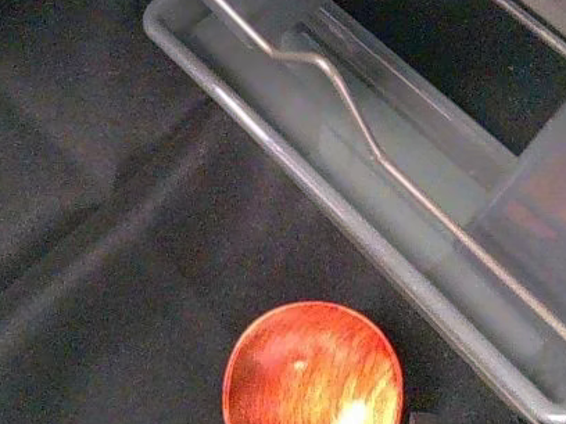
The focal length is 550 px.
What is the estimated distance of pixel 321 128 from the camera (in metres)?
0.228

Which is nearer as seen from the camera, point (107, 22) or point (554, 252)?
point (554, 252)

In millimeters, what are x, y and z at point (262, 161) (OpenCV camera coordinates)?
(-9, -22, 236)

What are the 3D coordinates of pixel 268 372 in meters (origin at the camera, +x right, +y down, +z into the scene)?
(-0.005, 0.055, 0.186)

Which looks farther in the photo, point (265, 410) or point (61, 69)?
point (61, 69)

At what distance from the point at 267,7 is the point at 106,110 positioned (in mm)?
102

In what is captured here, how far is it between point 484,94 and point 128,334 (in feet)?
0.597

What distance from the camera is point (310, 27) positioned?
0.245m

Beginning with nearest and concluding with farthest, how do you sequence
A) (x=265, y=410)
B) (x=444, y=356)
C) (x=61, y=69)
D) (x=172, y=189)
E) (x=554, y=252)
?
(x=554, y=252) → (x=265, y=410) → (x=444, y=356) → (x=172, y=189) → (x=61, y=69)

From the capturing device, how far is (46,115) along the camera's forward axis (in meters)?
0.250

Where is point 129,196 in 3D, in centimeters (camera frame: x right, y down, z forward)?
(-6.7, -0.7, 23.6)

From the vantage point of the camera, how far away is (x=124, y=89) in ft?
0.827

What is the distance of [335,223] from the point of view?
0.222 meters

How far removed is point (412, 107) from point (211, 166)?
89 millimetres

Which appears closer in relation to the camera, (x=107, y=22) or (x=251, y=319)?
(x=251, y=319)

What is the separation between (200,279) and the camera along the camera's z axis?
0.222 meters

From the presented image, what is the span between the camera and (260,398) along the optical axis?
185 millimetres

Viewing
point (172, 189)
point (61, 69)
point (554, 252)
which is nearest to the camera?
point (554, 252)

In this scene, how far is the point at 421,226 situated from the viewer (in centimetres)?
21.3

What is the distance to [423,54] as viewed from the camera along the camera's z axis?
24.8cm

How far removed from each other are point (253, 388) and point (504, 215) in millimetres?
101

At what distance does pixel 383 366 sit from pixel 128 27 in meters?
0.195

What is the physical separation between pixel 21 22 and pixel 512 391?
10.61 inches
